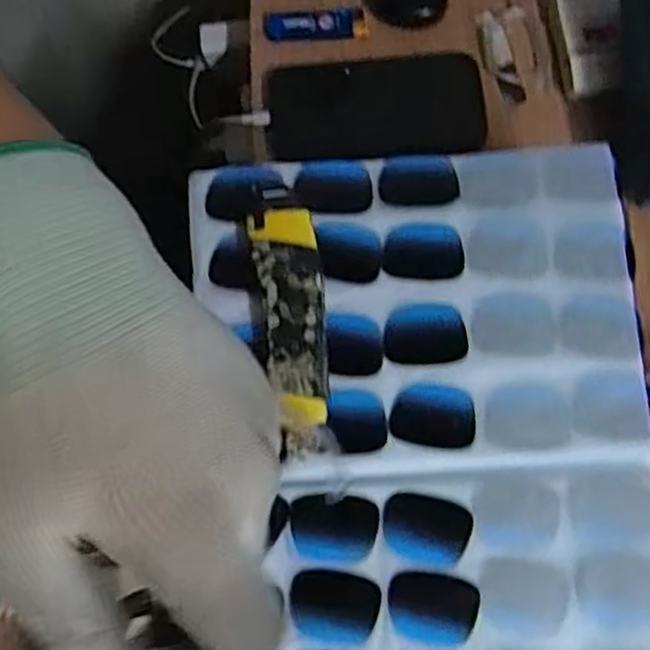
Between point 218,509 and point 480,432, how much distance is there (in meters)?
0.257

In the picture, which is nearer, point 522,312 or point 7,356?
point 7,356

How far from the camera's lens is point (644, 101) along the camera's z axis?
21.72 inches

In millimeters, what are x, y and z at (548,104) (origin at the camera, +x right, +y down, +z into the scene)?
(178, -176, 582)

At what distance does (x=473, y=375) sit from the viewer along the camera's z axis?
16.81 inches

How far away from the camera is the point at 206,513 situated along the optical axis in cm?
19.0

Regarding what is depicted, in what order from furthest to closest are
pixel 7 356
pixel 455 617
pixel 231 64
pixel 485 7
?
1. pixel 231 64
2. pixel 485 7
3. pixel 455 617
4. pixel 7 356

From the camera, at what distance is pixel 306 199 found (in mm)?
442

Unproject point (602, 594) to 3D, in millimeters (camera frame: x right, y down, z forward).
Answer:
(150, 146, 393)

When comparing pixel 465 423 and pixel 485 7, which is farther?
pixel 485 7

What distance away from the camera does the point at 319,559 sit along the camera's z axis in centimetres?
40.5

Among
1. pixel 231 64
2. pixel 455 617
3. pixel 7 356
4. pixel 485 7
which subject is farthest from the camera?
pixel 231 64

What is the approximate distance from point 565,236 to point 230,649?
1.098 feet

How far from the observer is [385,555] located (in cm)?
40.4

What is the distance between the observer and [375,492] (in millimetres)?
413

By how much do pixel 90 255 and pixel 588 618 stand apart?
0.325 metres

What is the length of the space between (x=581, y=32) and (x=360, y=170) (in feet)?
0.842

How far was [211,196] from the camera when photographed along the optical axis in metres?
0.458

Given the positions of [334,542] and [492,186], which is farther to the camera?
[492,186]

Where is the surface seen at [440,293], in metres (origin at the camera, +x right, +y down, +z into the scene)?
(0.069, -0.019, 0.439)

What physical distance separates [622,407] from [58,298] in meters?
0.327

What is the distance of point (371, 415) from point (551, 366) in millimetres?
110

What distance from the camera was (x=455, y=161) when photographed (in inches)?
18.16
